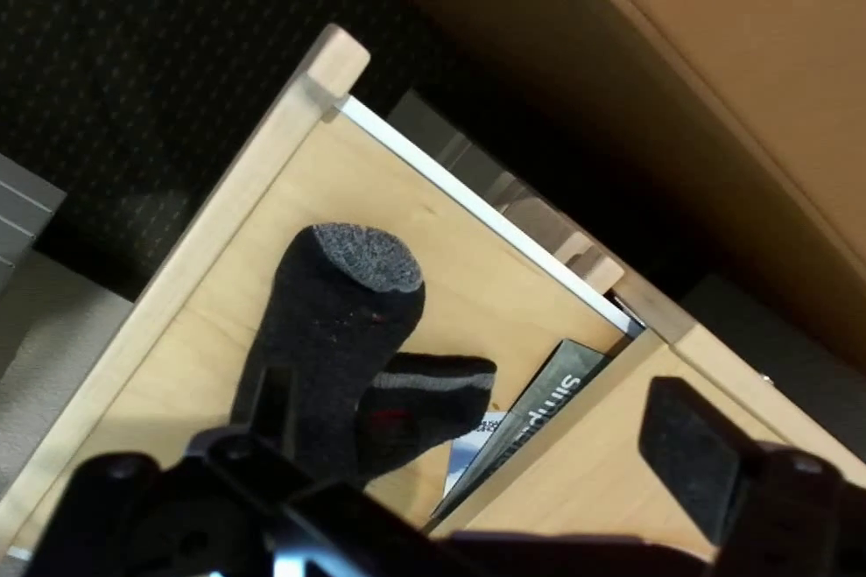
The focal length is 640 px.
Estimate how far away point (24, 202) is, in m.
0.76
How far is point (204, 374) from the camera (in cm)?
36.9
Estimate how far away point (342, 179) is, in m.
0.32
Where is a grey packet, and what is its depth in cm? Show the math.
Location: (534, 411)
Edges: (447, 489), (589, 347)
Size in pixels = sqrt((589 - 447)**2 + (489 - 347)**2) = 201 px
Real size ~ 13.2 cm
Distance = focal length * real size / size in pixels = 640 * 13.2 / 201 = 42.0 cm
